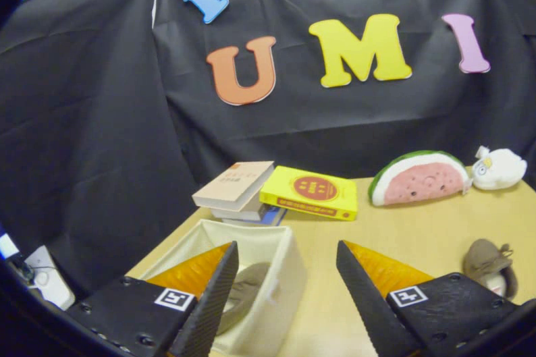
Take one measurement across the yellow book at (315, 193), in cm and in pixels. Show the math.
True span ≈ 25.7 cm
Opposite edges: (264, 183), (357, 202)
Apparent span = √((357 − 264)² + (202 − 183)²) = 95 px
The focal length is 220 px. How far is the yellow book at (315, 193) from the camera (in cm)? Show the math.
Depth = focal length × true span ÷ apparent span = 220 × 25.7 ÷ 95 = 59.5 cm
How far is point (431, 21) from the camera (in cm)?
55.7
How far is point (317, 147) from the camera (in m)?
0.847
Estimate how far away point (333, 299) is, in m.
0.289
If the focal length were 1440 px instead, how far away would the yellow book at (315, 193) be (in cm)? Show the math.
Depth = focal length × true span ÷ apparent span = 1440 × 25.7 ÷ 95 = 389.6 cm
